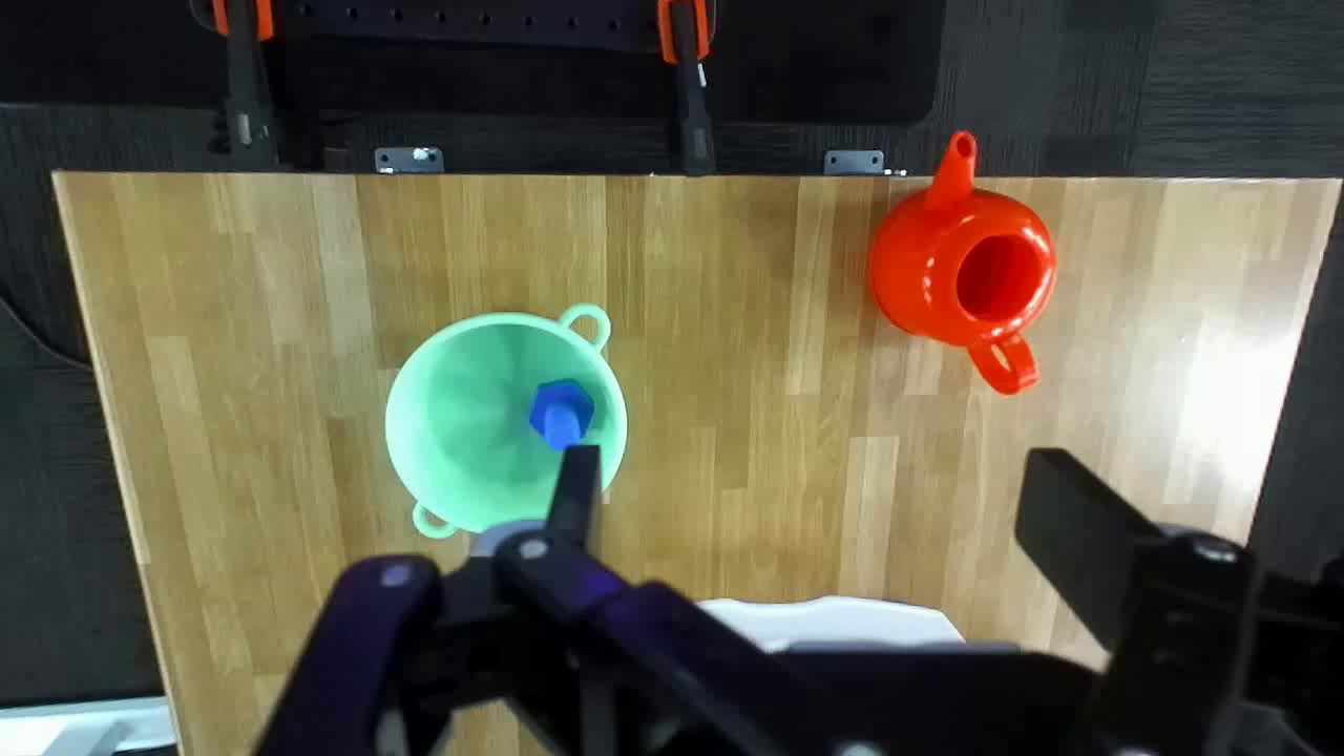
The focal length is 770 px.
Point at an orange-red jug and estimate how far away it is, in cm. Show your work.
Pixel: (963, 253)
Endpoints: (901, 203), (1037, 313)
Apparent span = √((1037 − 901)² + (313 − 203)²) = 175 px
True span ≈ 11.5 cm
Distance = focal length × true span / apparent span = 770 × 11.5 / 175 = 50.6 cm
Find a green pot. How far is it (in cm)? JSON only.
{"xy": [474, 460], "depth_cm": 57.3}
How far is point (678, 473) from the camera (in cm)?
59.1
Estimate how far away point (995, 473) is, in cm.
63.0
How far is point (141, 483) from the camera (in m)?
0.543
